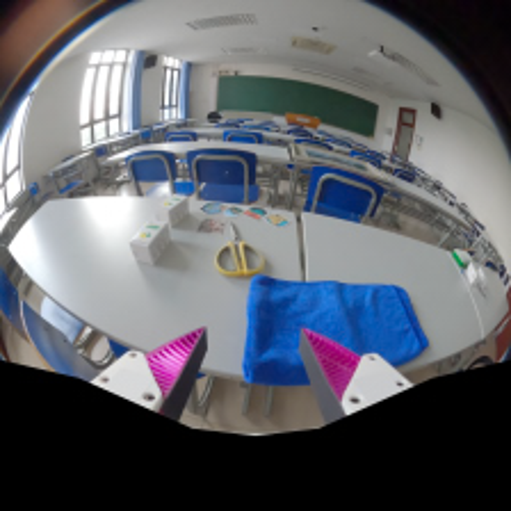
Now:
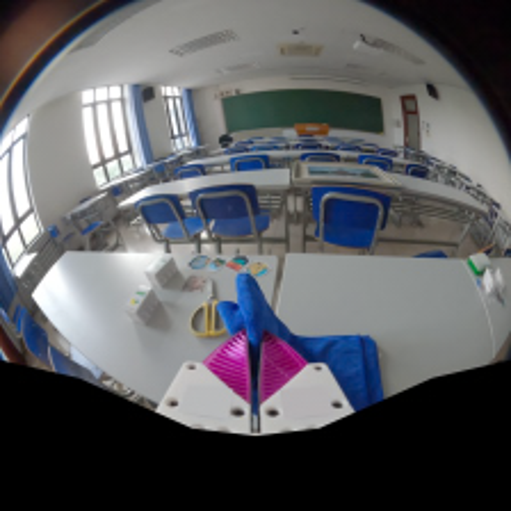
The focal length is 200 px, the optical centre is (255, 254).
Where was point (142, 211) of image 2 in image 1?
[132, 166]
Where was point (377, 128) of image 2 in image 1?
[367, 132]
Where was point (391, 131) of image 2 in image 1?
[381, 137]
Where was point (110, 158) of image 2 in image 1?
[99, 120]
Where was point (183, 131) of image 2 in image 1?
[174, 102]
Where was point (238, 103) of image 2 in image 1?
[233, 84]
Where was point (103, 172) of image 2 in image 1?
[90, 133]
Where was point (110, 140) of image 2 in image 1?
[103, 102]
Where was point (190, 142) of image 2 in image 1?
[177, 114]
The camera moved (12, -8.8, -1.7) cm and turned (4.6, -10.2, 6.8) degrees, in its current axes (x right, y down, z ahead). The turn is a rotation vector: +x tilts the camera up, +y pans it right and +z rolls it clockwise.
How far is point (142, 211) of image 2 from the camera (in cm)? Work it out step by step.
Match in image 1: (132, 166)
Lens distortion: too large to triangulate
Estimated depth ≈ 113.9 cm
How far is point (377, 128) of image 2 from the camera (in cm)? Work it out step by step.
Match in image 1: (367, 132)
Lens distortion: too large to triangulate
Estimated depth ≈ 492.1 cm
